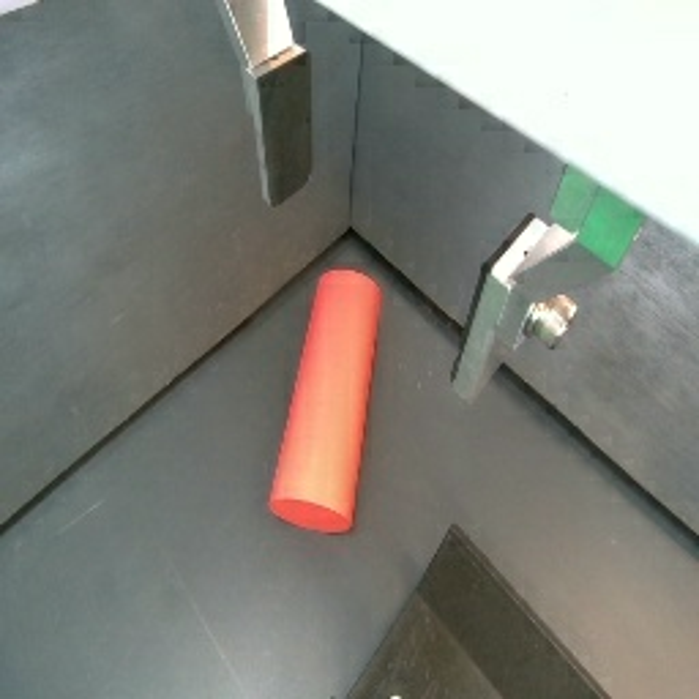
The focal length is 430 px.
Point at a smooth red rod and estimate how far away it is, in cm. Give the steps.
Location: (329, 397)
Opposite edges: (293, 392), (368, 407)
Size in pixels = √((368 - 293)² + (407 - 392)²) = 76 px
True size ≈ 5.3 cm
Distance = focal length × true size / size in pixels = 430 × 5.3 / 76 = 30.0 cm
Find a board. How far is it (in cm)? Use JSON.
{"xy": [593, 219], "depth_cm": 9.0}
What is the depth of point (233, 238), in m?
0.351
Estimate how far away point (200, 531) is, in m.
0.284
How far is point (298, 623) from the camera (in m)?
0.258
